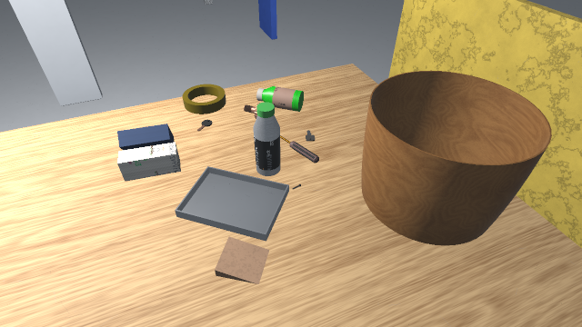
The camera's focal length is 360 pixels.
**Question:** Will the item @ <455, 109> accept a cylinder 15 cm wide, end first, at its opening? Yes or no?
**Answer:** yes

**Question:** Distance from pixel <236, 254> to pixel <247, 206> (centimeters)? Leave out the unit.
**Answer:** 10

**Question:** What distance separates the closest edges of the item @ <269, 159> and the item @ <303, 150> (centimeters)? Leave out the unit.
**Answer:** 5

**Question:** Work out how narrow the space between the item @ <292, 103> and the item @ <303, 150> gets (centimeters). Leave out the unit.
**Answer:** 9

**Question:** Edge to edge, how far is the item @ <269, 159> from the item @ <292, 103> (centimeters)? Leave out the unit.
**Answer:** 17

